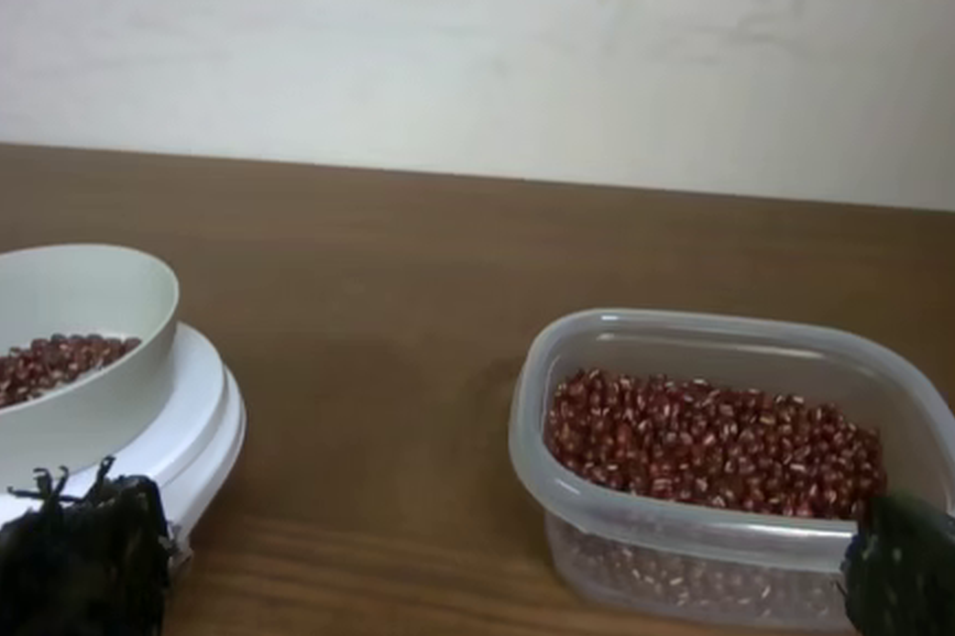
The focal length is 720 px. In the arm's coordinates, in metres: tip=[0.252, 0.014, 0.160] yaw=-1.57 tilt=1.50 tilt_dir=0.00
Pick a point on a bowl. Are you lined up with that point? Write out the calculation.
Bowl: pixel (9, 340)
Going straight down, the gripper lands: below the image
Offset right in the image ~ -0.230 m
Offset up in the image ~ 0.197 m
Image right, in the arm's axes = (cos(yaw), sin(yaw)) = (cos(-1.57), sin(-1.57)) = (0.001, -1.000)
Image up, in the arm's axes = (-sin(yaw), cos(yaw)) = (1.000, 0.001)
Move = offset right * image right + offset up * image up = -0.230 * (0.001, -1.000) + 0.197 * (1.000, 0.001) = (0.197, 0.230) m
Goal = tip + move = (0.252, 0.014) + (0.197, 0.230) = (0.449, 0.244) m
Length of the move = sqrt(0.197**2 + 0.230**2) = 0.303 m
Lined up (within 0.02 m)? 0.303 >= 0.02, so no
